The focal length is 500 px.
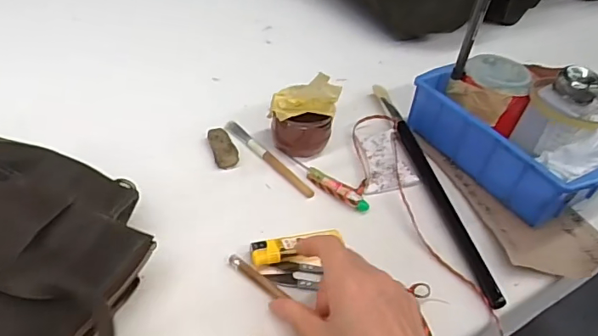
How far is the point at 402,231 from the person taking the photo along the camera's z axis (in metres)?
0.448

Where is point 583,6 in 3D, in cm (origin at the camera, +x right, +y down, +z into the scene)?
(54.1, -30.8, 94.6)

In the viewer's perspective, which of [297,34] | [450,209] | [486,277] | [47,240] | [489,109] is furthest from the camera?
[297,34]

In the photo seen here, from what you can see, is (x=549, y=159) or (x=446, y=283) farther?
(x=549, y=159)

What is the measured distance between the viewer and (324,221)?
449 mm

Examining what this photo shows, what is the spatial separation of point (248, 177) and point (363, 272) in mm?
187

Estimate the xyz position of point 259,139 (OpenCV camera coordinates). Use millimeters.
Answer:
(-40, -29, 509)

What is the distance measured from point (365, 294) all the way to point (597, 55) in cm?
69.9

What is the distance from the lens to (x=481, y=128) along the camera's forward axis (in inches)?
19.11

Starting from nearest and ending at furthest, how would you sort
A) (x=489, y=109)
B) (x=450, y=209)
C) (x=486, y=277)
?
(x=486, y=277) → (x=450, y=209) → (x=489, y=109)

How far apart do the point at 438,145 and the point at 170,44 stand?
0.361 meters

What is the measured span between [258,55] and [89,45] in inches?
8.18

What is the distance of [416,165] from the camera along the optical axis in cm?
50.9

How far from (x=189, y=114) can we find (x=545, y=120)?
1.208ft

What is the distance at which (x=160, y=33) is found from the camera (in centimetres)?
65.8

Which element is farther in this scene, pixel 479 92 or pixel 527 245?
pixel 479 92

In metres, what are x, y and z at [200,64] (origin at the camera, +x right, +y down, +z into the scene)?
(-0.122, -0.129, 0.617)

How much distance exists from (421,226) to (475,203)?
7.5 centimetres

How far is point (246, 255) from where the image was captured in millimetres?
404

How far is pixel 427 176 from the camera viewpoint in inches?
19.65

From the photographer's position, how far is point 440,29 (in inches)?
27.77

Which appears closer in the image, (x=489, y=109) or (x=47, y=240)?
(x=47, y=240)

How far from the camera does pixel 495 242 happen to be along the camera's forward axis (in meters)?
0.444
